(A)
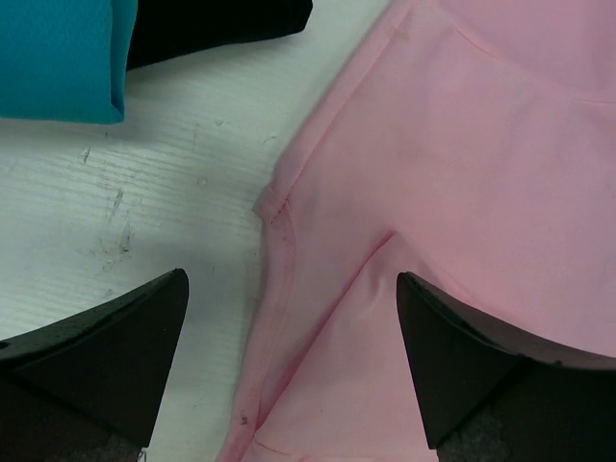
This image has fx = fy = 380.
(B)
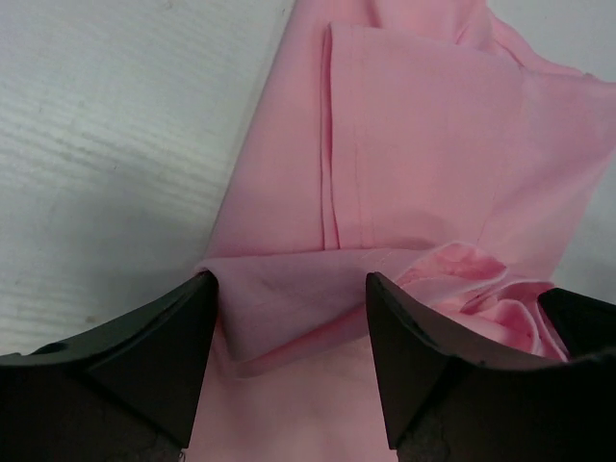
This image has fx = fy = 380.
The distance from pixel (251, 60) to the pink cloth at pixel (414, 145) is 3.5 inches.
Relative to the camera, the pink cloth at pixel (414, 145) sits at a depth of 7.5 inches.
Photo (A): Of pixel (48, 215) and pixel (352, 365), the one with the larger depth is pixel (352, 365).
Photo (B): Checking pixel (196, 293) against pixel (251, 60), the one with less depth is pixel (196, 293).
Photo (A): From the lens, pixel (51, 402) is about 2.8 inches away.
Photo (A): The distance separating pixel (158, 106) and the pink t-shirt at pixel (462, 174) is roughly 6.4 inches.
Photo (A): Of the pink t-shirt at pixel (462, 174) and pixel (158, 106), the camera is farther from the pink t-shirt at pixel (462, 174).
